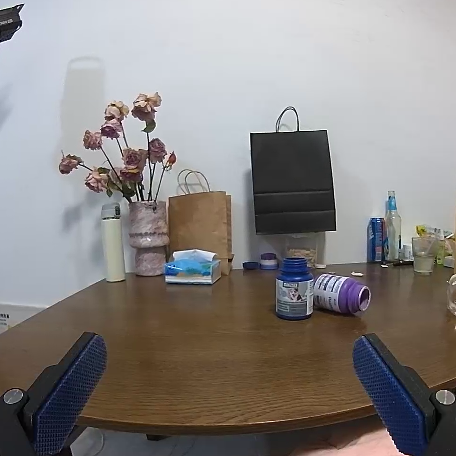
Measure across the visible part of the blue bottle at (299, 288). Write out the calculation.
Physical span: about 6.0 cm
Edge pixels: (276, 288), (313, 288)
Apparent span = 313 - 276 = 37 px
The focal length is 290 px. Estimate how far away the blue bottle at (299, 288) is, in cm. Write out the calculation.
Distance = focal length * physical span / apparent span = 290 * 6.0 / 37 = 47.0 cm
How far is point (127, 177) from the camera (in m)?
0.785
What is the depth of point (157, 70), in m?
0.918
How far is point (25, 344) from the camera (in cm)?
34.3
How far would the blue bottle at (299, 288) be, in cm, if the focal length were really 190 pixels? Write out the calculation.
Distance = focal length * physical span / apparent span = 190 * 6.0 / 37 = 30.8 cm
